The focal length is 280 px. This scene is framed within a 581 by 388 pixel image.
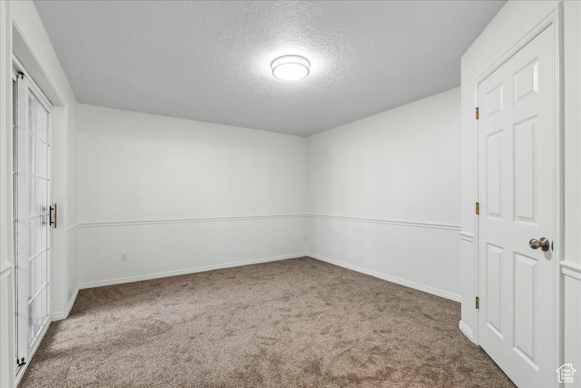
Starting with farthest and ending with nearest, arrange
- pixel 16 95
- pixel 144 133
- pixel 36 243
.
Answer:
pixel 144 133, pixel 36 243, pixel 16 95

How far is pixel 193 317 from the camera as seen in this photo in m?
2.90

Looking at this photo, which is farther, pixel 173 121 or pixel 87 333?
pixel 173 121

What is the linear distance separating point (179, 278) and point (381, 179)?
11.2 feet

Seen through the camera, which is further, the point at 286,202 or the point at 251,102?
the point at 286,202

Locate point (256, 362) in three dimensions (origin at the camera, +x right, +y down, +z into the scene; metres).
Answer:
(-0.25, 1.25, 2.09)

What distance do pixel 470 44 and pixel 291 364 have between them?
116 inches

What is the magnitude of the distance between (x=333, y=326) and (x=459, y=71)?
112 inches

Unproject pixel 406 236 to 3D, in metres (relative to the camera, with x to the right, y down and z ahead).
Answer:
(1.61, 0.58, 3.89)

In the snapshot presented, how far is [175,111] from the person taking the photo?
413 cm

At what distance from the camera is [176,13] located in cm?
196

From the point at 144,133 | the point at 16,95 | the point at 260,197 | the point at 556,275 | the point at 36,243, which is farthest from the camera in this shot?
the point at 260,197

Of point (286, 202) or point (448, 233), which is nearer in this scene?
point (448, 233)

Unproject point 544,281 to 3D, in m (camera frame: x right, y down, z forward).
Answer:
(1.39, 0.48, 1.53)

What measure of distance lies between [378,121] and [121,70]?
338 cm

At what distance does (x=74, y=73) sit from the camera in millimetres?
2877

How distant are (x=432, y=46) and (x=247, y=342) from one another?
9.72 ft

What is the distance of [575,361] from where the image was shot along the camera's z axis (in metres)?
1.32

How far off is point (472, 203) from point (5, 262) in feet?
10.2

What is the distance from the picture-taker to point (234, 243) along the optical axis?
197 inches

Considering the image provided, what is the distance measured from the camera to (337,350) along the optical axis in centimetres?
223

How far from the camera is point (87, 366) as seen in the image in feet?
6.75

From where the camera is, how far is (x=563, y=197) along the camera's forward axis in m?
1.40
